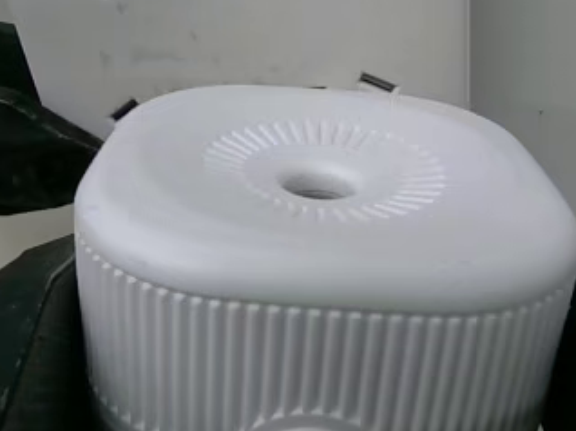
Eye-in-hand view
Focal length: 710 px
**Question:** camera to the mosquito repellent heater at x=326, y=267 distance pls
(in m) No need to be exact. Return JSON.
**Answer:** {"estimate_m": 0.07}

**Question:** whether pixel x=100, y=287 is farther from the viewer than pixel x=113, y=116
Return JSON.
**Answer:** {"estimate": false}

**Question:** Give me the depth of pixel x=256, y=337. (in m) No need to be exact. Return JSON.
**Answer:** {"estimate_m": 0.07}

